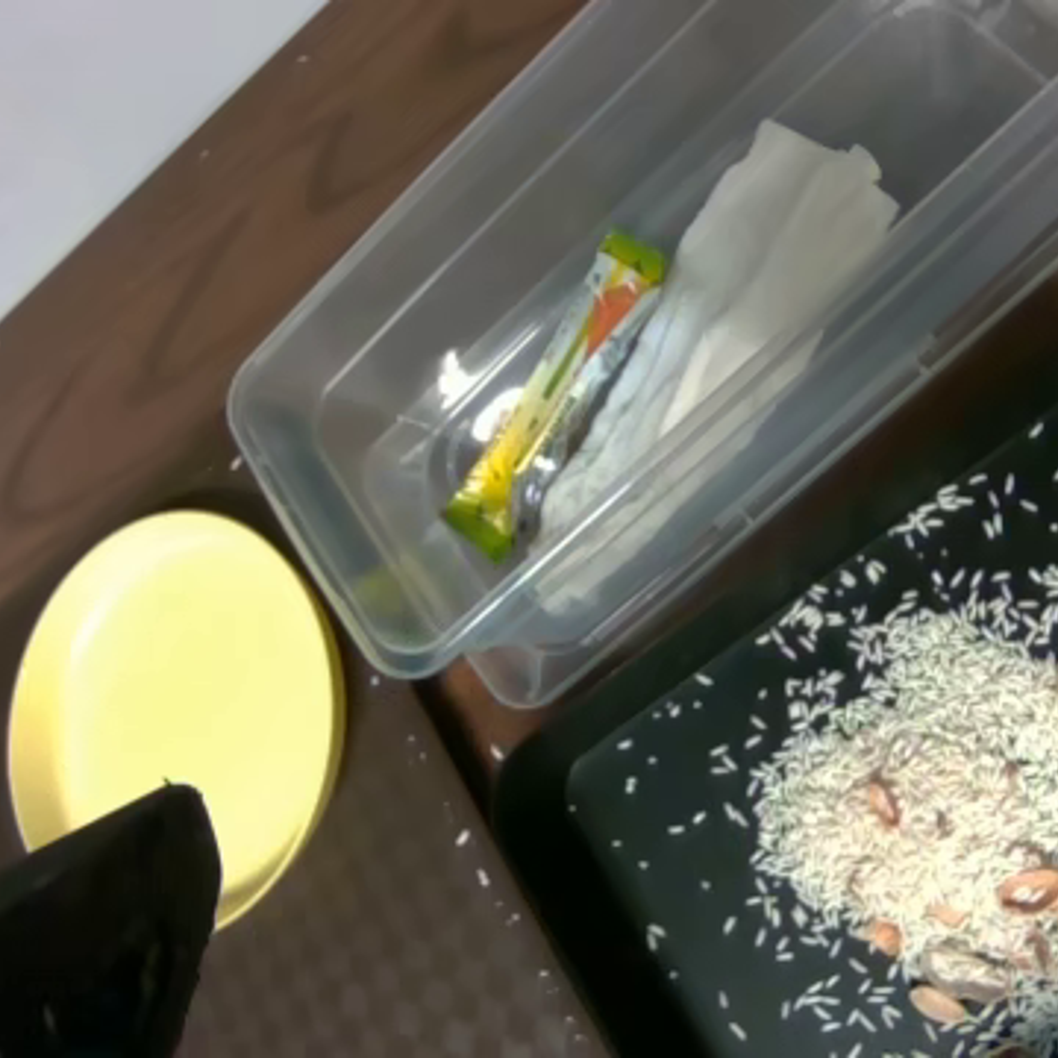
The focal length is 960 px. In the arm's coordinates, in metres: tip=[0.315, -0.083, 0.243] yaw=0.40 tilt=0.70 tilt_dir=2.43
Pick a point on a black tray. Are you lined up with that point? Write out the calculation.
Black tray: pixel (612, 877)
Going straight down, the gripper lands at: (930, 759)
Gap right in the picture ≈ -0.117 m
Gap up in the picture ≈ -0.046 m
Picture right, in the arm's axes = (cos(yaw), sin(yaw)) = (cos(0.40), sin(0.40)) = (0.921, 0.389)
Picture up, in the arm's axes = (-sin(yaw), cos(yaw)) = (-0.389, 0.921)
Move = gap right × picture right + gap up × picture up = -0.117 × (0.921, 0.389) + (-0.046) × (-0.389, 0.921) = (-0.090, -0.088) m
New position = tip + move = (0.315, -0.083) + (-0.090, -0.088) = (0.225, -0.171) m
Length of the move = √((-0.090)² + (-0.088)²) = 0.126 m
Lined up (within 0.02 m)? 0.126 ≥ 0.02, so no
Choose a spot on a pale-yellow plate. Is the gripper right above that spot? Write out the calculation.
Pale-yellow plate: pixel (174, 680)
Going straight down, the gripper lands at: (930, 759)
Gap right in the picture ≈ -0.335 m
Gap up in the picture ≈ 0.027 m
Picture right, in the arm's axes = (cos(yaw), sin(yaw)) = (cos(0.40), sin(0.40)) = (0.921, 0.389)
Picture up, in the arm's axes = (-sin(yaw), cos(yaw)) = (-0.389, 0.921)
Move = gap right × picture right + gap up × picture up = -0.335 × (0.921, 0.389) + 0.027 × (-0.389, 0.921) = (-0.319, -0.105) m
New position = tip + move = (0.315, -0.083) + (-0.319, -0.105) = (-0.004, -0.188) m
Length of the move = √((-0.319)² + (-0.105)²) = 0.336 m
Lined up (within 0.02 m)? 0.336 ≥ 0.02, so no
